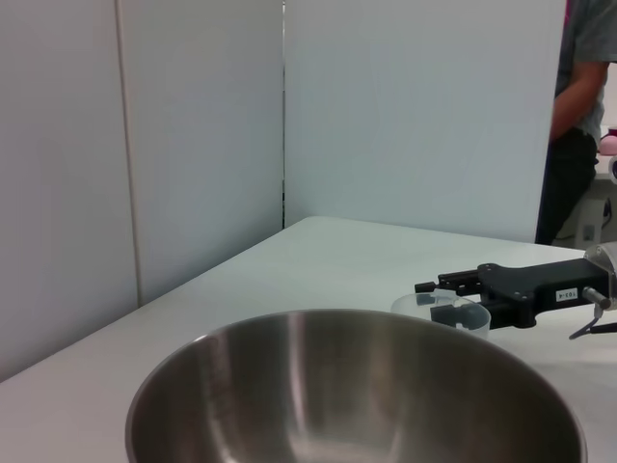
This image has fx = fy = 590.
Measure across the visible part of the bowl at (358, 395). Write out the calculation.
True size ≈ 21.4 cm
Edge pixels: (141, 386), (550, 386)
Size in pixels = 550 − 141 = 409 px
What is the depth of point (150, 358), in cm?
51.7
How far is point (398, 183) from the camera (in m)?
0.895
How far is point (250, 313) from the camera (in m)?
0.603
